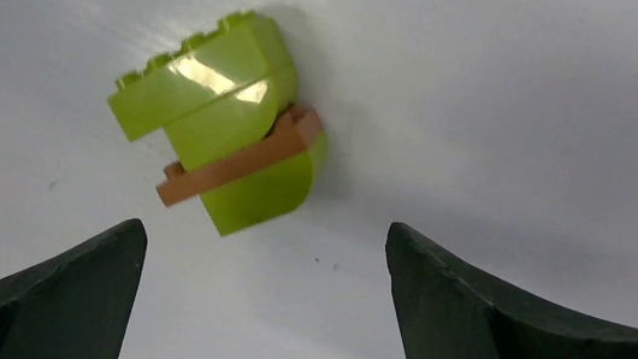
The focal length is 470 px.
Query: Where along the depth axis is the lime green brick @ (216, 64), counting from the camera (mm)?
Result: From the lens, the lime green brick @ (216, 64) is about 159 mm away.
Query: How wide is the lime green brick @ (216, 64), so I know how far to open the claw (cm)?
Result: The physical width of the lime green brick @ (216, 64) comes out to 2.3 cm.
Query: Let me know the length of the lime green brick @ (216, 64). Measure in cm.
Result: The longest measurement of the lime green brick @ (216, 64) is around 6.8 cm.
